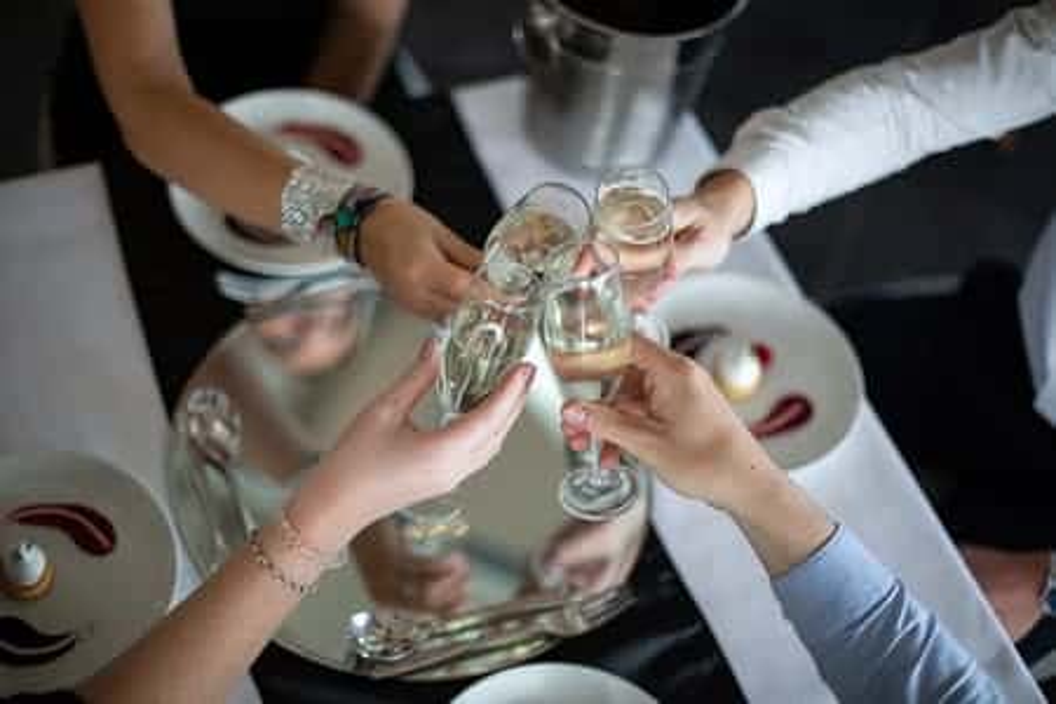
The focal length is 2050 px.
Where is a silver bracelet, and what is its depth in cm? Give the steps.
Location: (310, 200)
Opposite edges: (289, 238), (327, 170)
Size in pixels = sqrt((327 - 289)^2 + (238 - 170)^2) = 78 px
True size ≈ 6.6 cm
Distance = focal length * true size / size in pixels = 2050 * 6.6 / 78 = 173.5 cm
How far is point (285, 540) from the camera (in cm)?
150.7
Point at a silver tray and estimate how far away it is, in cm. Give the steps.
Location: (317, 418)
Opposite edges: (191, 381), (632, 531)
Size in pixels = sqrt((632 - 191)^2 + (531 - 381)^2) = 466 px
True size ≈ 39.6 cm
Distance = focal length * true size / size in pixels = 2050 * 39.6 / 466 = 174.2 cm
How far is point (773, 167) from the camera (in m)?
1.80
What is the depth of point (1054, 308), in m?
1.94
